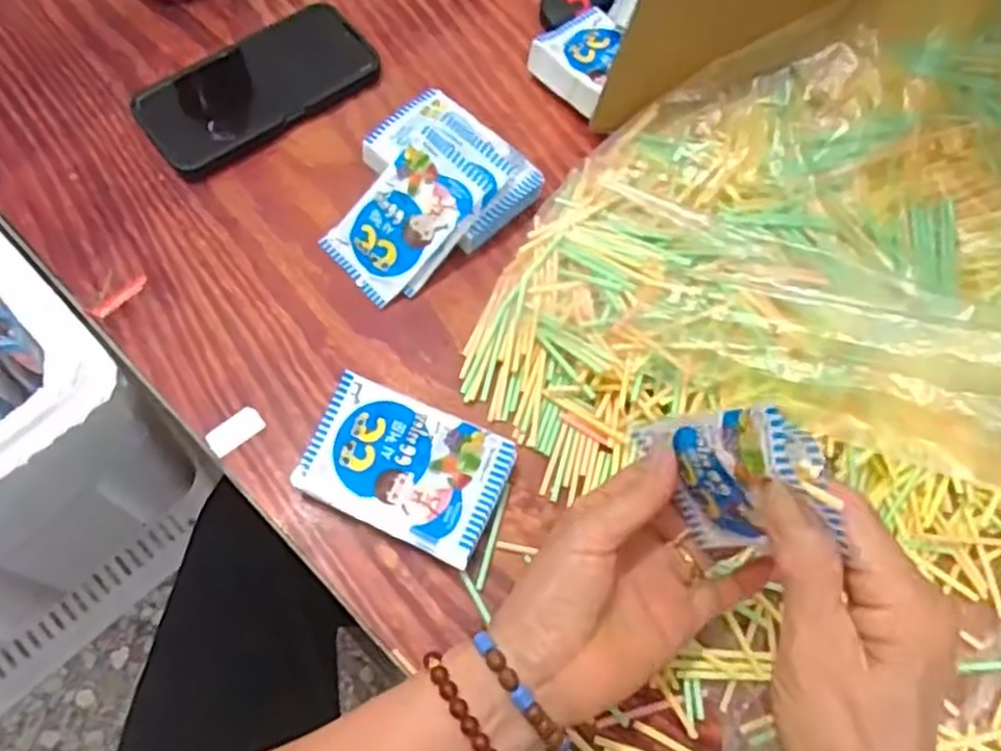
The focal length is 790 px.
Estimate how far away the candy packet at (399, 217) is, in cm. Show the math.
Edges: (465, 154), (354, 283)
True span ≈ 10.8 cm
Span in the image = √((465 − 354)² + (283 − 154)²) = 170 px
Distance from the camera = focal length × true span ÷ span in the image = 790 × 10.8 ÷ 170 = 50.2 cm
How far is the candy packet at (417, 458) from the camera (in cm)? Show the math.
Edges: (318, 423), (494, 510)
True span ≈ 11.1 cm
Span in the image = √((494 − 318)² + (510 − 423)²) = 196 px
Distance from the camera = focal length × true span ÷ span in the image = 790 × 11.1 ÷ 196 = 44.7 cm
